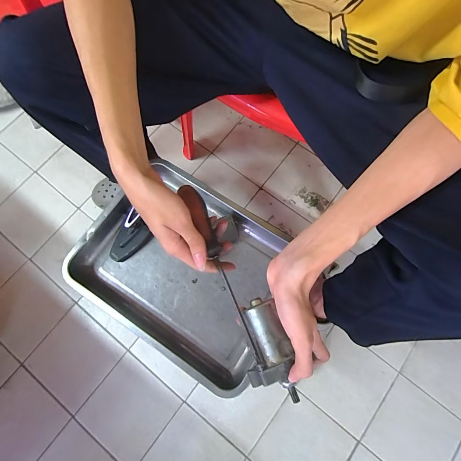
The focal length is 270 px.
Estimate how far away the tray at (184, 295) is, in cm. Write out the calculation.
Opposite edges: (85, 231), (286, 381)
Actual size ≈ 47.2 cm
Size in pixels = √((286 − 85)² + (381 − 231)²) = 251 px
Depth = focal length × actual size ÷ size in pixels = 270 × 47.2 ÷ 251 = 50.8 cm
